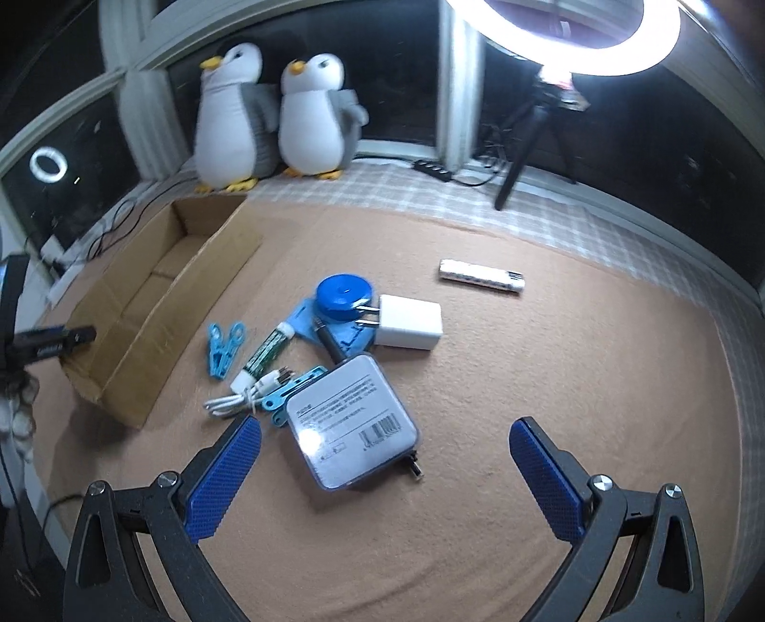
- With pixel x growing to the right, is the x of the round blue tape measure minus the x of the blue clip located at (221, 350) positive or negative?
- positive
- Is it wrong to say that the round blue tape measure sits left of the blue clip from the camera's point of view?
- yes
